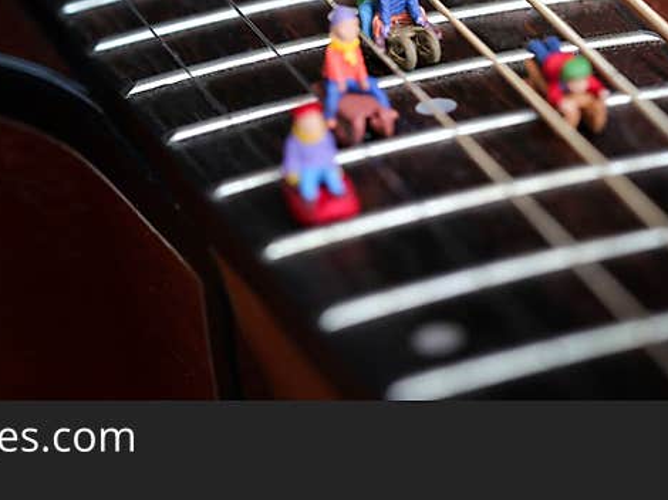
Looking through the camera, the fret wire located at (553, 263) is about 235 mm away.
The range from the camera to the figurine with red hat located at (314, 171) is 241 mm.
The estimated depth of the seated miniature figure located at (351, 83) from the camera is 253 mm.
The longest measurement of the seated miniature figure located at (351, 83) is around 15 mm.
